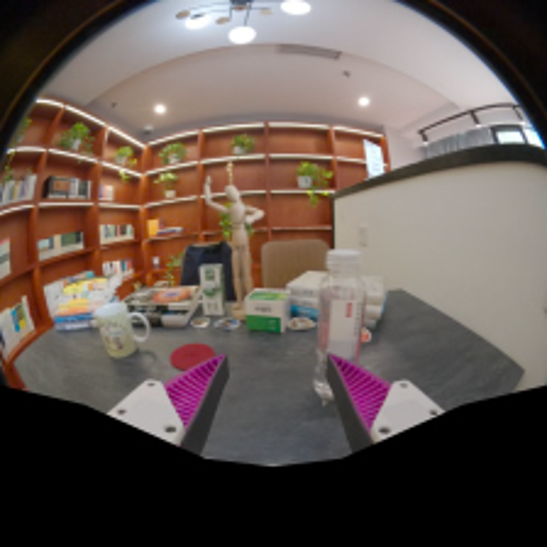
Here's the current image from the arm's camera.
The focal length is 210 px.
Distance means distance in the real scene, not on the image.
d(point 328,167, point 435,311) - 7 feet.
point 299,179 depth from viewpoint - 7 feet.
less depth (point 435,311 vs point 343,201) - Point 435,311.
